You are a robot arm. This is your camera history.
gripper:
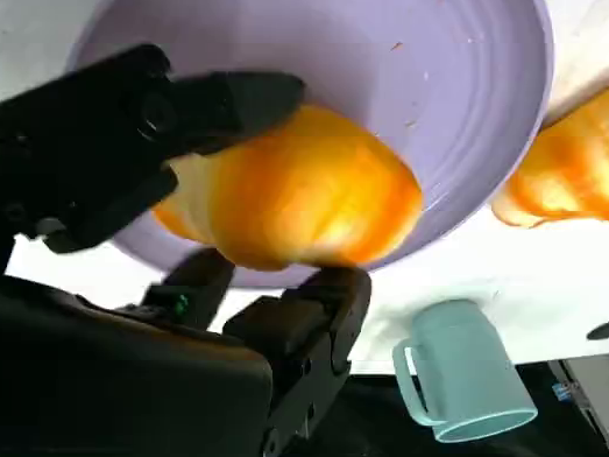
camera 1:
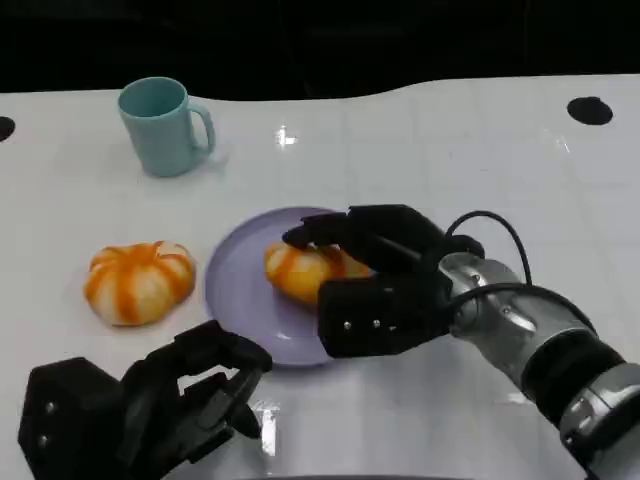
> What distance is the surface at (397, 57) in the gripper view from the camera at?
about 7.3in
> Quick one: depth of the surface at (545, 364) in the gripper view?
about 39.4in
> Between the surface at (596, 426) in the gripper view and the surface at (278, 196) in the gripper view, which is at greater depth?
the surface at (596, 426) in the gripper view
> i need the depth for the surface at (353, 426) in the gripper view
about 32.7in
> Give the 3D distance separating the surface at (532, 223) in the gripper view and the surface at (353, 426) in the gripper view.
about 26.7in
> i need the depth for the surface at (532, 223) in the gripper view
about 10.4in
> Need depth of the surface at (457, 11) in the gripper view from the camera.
about 6.7in
